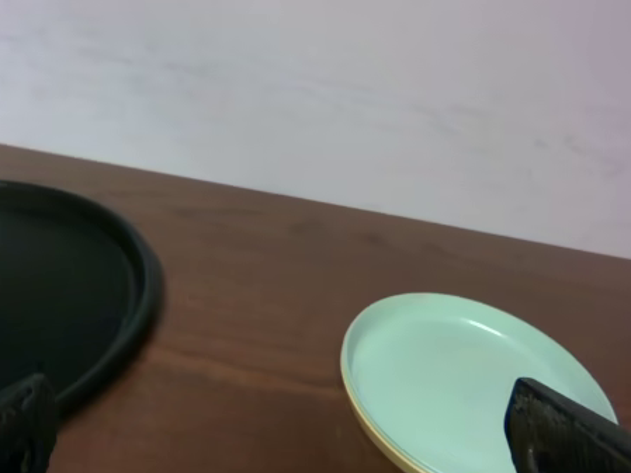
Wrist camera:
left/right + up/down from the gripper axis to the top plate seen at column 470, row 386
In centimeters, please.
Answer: Right by 14.8 centimetres; down by 16.8 centimetres
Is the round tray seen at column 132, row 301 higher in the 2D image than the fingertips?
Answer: Yes
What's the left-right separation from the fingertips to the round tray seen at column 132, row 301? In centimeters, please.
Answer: Left by 11.9 centimetres
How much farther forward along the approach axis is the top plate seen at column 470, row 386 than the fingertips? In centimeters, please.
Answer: 20.3 centimetres
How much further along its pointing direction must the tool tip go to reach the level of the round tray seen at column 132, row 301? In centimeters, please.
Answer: 25.2 centimetres
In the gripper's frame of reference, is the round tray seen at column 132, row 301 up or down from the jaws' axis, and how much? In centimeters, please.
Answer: Down by 12.3 centimetres
